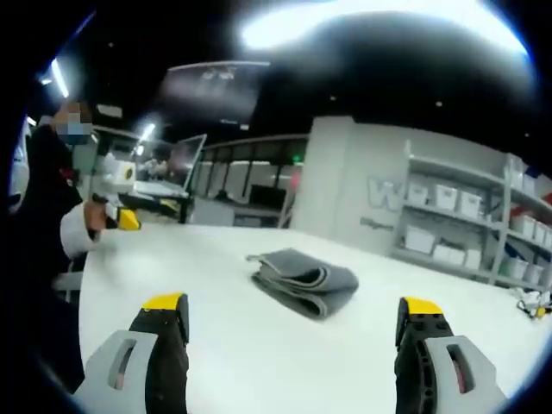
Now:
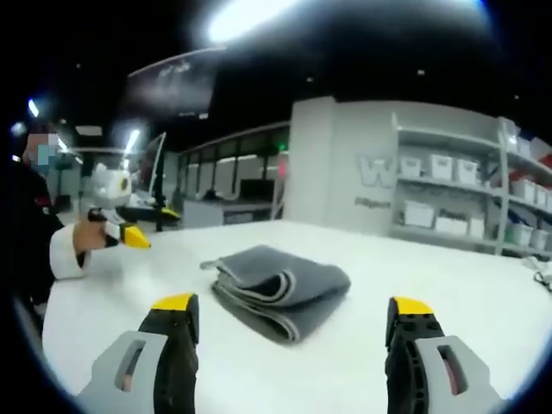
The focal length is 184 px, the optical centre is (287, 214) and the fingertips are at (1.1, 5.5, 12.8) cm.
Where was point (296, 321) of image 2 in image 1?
[326, 303]
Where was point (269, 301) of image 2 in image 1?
[307, 286]
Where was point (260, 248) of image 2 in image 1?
[291, 250]
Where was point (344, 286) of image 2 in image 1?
[354, 287]
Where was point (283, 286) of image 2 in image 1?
[321, 277]
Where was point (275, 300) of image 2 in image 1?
[312, 286]
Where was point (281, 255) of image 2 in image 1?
[309, 257]
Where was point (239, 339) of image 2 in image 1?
[276, 316]
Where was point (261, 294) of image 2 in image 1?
[300, 281]
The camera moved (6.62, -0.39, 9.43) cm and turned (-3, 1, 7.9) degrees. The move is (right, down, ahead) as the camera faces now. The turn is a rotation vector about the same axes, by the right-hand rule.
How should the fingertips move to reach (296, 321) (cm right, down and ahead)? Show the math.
In image 1: (326, 303)
Lens distortion: too large to triangulate
Estimated depth ~ 19.1 cm
Right of the camera ~ 1.1 cm
Down from the camera ~ 12.6 cm
Offset = (right, down, depth) - fingertips = (1.1, 12.6, 19.1) - (1.1, 5.5, 12.8) = (0.0, 7.1, 6.3) cm
Between the fingers? no
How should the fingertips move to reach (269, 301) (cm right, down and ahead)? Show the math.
In image 1: (307, 286)
Lens distortion: too large to triangulate
Estimated depth ~ 20.1 cm
Right of the camera ~ -2.1 cm
Down from the camera ~ 10.3 cm
Offset = (right, down, depth) - fingertips = (-2.1, 10.3, 20.1) - (1.1, 5.5, 12.8) = (-3.2, 4.8, 7.3) cm
Between the fingers? no
